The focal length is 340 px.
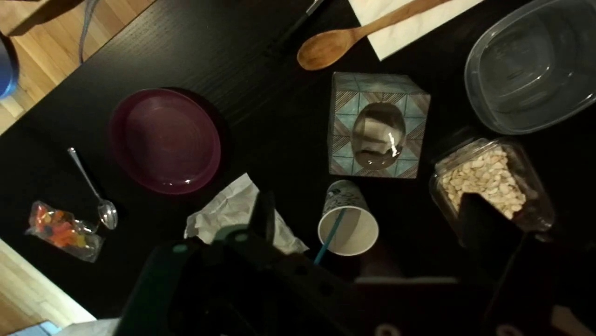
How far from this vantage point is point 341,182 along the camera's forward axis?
583 mm

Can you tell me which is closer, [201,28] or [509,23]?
[509,23]

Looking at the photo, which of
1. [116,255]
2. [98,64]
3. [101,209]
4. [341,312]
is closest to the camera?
[341,312]

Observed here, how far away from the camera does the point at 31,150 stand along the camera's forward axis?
613 mm

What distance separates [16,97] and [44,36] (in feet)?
0.983

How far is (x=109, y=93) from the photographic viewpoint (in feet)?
1.837

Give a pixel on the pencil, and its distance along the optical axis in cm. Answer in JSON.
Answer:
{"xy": [330, 237], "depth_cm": 51.8}

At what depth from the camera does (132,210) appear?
65.3 centimetres

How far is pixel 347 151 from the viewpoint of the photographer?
434 millimetres

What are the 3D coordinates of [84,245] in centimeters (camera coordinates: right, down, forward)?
(-42.9, 15.0, 67.8)

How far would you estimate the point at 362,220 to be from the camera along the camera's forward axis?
0.559m

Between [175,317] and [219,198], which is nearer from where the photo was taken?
[175,317]

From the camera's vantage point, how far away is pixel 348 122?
41.8 centimetres

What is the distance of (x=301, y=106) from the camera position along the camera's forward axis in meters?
0.546

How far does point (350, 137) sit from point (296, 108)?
0.151 meters

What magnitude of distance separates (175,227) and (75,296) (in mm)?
322

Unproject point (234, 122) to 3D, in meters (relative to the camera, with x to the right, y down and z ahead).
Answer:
(-0.108, -0.078, 0.565)

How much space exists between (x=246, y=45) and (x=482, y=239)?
0.460m
